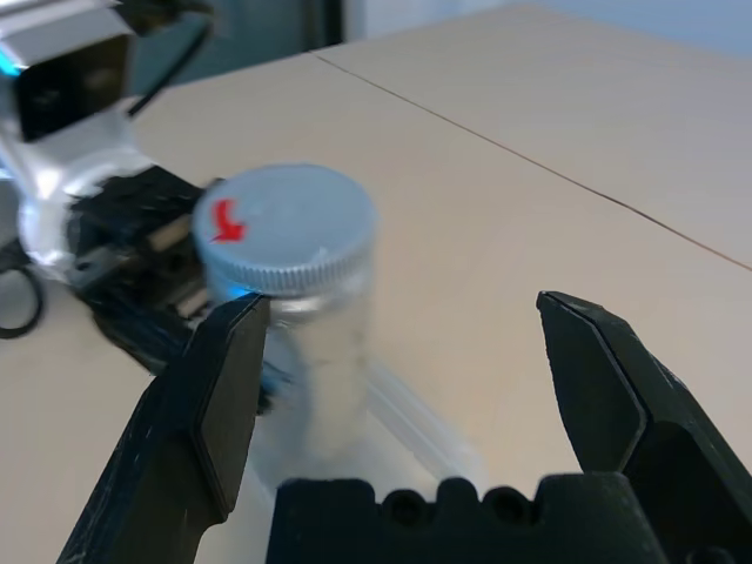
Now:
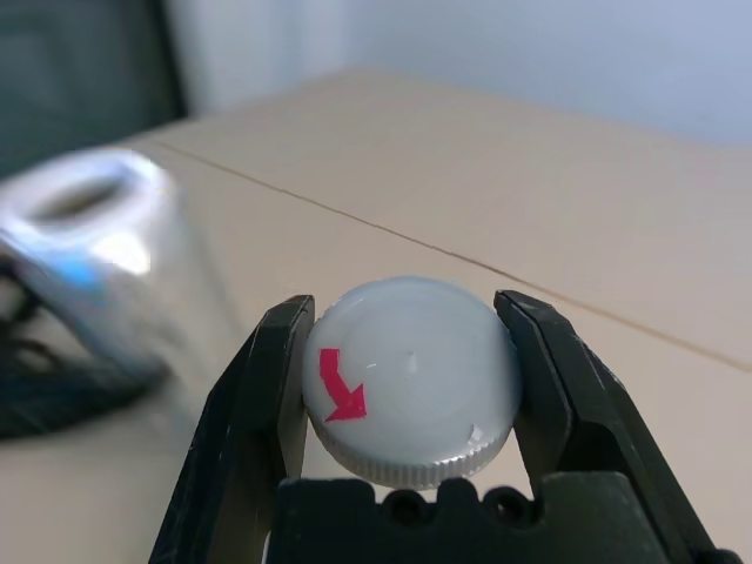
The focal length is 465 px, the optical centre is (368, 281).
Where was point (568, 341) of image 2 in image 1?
on the gripper
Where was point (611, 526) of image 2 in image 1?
on the gripper
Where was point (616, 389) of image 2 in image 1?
on the gripper
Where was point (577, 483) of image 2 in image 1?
on the gripper
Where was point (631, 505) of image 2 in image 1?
on the gripper
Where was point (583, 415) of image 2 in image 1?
on the gripper
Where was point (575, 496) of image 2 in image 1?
on the gripper
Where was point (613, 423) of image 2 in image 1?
on the gripper
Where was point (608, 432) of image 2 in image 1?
on the gripper
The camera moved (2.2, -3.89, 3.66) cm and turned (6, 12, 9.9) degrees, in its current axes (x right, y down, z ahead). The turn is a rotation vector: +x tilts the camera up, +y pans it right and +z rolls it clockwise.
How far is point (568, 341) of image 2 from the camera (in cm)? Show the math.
Match in image 1: it moves with the camera, so can't triangulate
Depth ≈ 9.5 cm
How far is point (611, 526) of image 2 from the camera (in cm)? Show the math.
Match in image 1: it moves with the camera, so can't triangulate
Depth ≈ 5.7 cm
